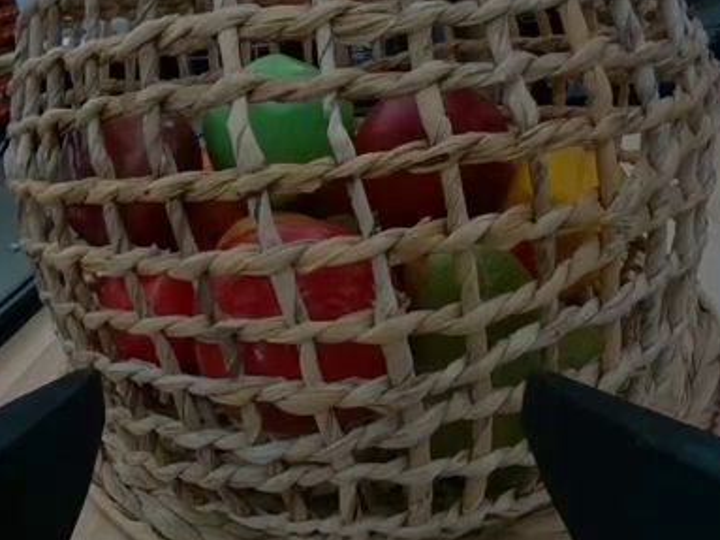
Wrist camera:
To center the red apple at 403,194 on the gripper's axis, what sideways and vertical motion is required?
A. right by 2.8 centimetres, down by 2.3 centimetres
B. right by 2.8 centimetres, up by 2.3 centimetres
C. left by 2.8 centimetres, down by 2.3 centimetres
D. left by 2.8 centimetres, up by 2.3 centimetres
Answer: B
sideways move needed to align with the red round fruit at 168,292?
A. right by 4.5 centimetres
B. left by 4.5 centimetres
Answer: B
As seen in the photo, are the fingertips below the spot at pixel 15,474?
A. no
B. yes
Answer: A
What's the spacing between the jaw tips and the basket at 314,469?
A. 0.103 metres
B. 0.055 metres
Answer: A
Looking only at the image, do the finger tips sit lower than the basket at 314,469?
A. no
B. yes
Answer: A
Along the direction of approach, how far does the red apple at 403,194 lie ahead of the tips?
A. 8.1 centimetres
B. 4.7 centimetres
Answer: A
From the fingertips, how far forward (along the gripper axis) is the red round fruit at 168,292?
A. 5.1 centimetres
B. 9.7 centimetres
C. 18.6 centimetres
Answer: B
